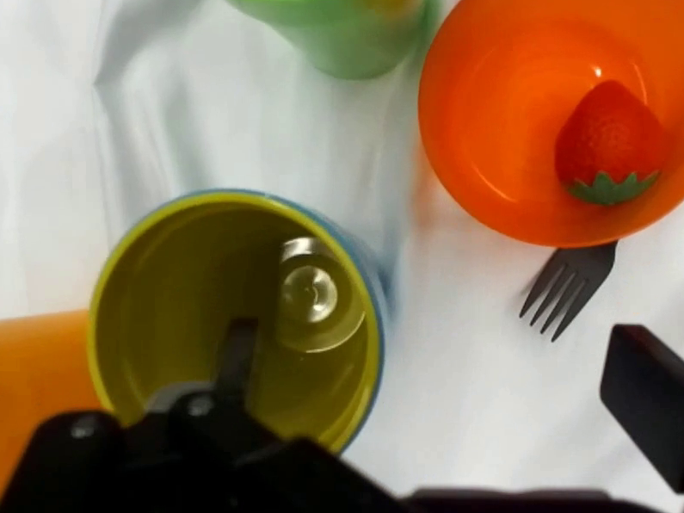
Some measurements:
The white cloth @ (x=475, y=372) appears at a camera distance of 31.3 cm.
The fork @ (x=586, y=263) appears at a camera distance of 30.2 cm.
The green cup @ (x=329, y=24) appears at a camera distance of 19.9 cm.
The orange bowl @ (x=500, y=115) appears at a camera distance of 30.3 cm.
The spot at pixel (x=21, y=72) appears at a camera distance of 34.1 cm.
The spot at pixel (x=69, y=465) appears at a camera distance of 9.3 cm.
